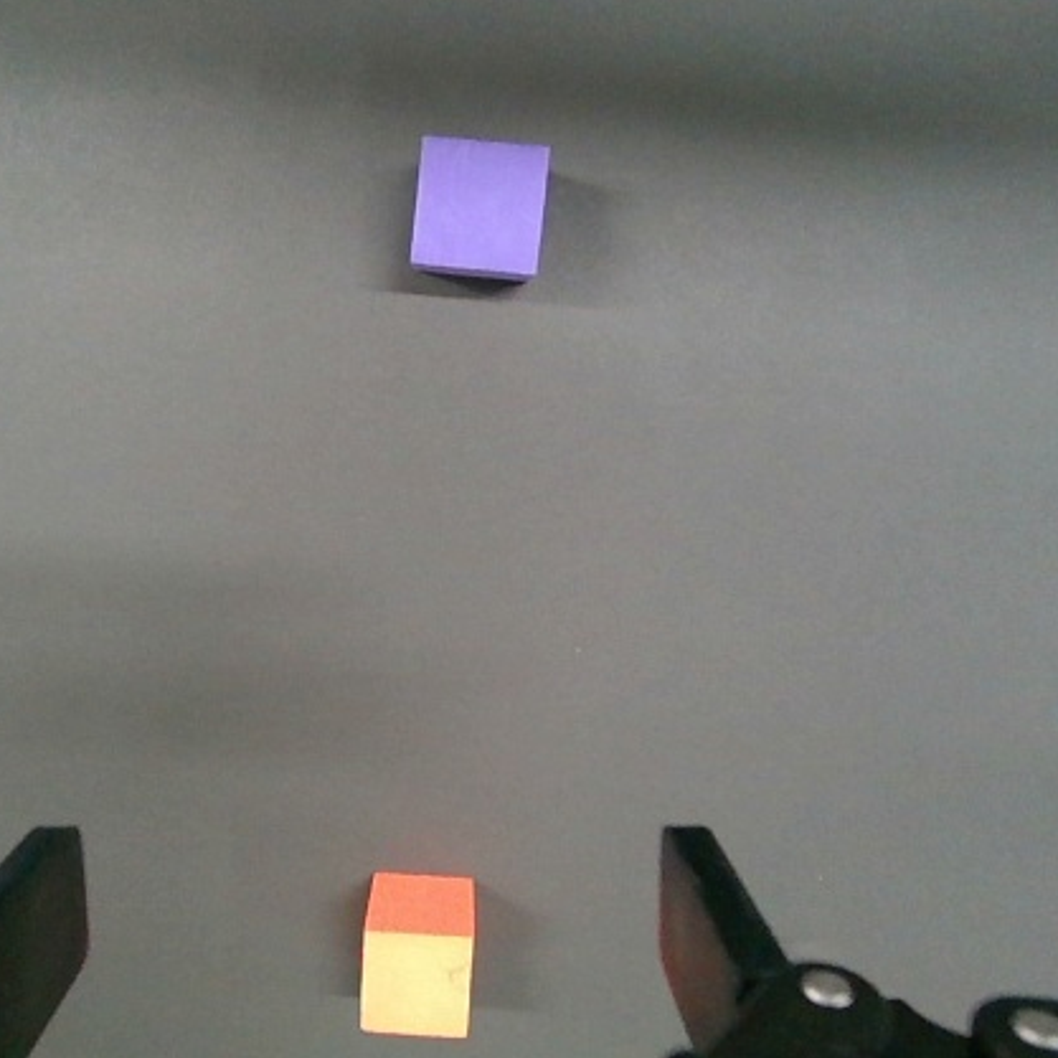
Question: In this picture, how far from the camera is the purple block at (478,206)?
Answer: 46.7 cm

Question: Please tell me the depth of the orange block at (417,957) as seen from the camera.
Answer: 53.3 cm

Question: What width must the gripper clear to close on the purple block at (478,206)?
Answer: 6.3 cm

